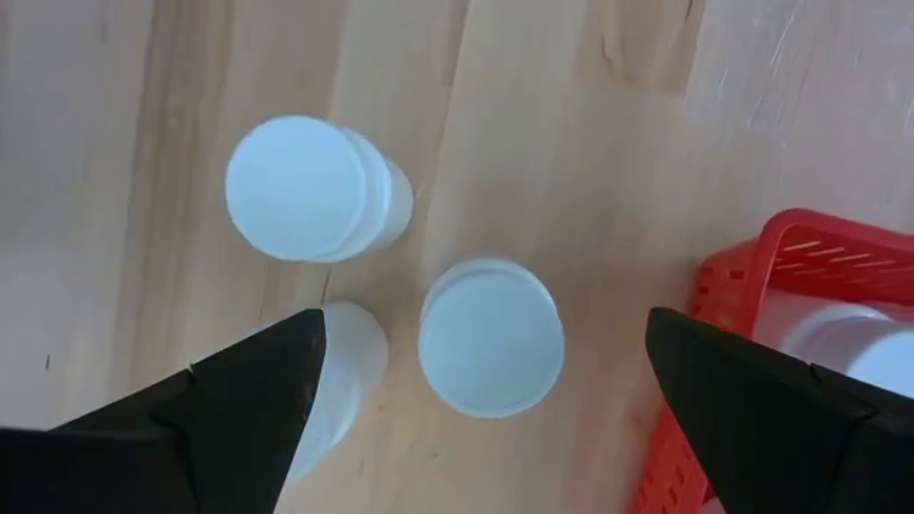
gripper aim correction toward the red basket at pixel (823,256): Right by 102 mm; up by 5 mm
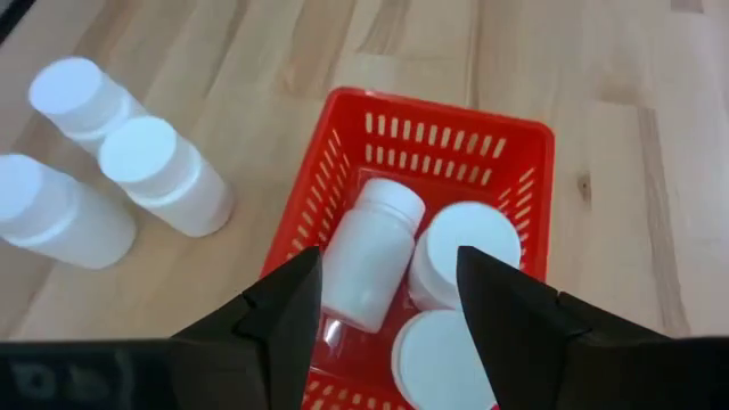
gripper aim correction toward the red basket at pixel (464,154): Right by 46 mm; up by 8 mm
